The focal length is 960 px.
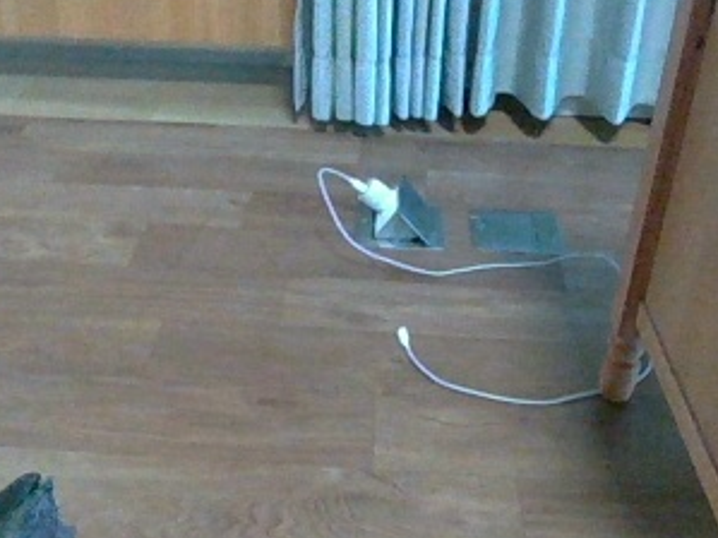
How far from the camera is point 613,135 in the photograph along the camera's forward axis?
164.6cm

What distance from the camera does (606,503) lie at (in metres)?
0.878

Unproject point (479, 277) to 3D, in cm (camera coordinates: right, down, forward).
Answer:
(15.2, 1.2, 122.0)

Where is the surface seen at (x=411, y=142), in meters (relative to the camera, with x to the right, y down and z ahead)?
(0.086, -0.204, 1.582)

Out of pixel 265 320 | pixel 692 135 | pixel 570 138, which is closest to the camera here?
pixel 692 135

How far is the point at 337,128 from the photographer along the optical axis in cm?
161.5

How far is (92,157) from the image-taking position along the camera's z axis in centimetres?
147.7

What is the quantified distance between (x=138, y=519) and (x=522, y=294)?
22.23 inches

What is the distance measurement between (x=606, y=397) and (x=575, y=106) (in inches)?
32.71

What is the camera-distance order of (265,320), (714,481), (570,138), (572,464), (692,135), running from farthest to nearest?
(570,138)
(265,320)
(572,464)
(692,135)
(714,481)

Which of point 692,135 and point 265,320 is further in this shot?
point 265,320

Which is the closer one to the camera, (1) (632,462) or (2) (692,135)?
(2) (692,135)

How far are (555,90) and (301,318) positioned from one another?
29.43 inches

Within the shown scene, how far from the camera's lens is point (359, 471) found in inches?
35.47

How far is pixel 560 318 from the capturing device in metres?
1.149

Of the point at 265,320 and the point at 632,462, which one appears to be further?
the point at 265,320

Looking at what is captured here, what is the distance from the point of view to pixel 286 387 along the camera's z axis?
100.9 centimetres

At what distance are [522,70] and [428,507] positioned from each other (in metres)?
0.969

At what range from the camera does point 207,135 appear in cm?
157.0

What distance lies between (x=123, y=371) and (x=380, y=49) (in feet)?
2.427

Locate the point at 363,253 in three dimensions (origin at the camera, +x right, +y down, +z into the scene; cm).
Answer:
(0.6, -1.9, 126.1)

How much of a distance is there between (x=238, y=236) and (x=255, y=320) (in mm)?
202

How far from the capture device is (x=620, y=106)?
1.638m
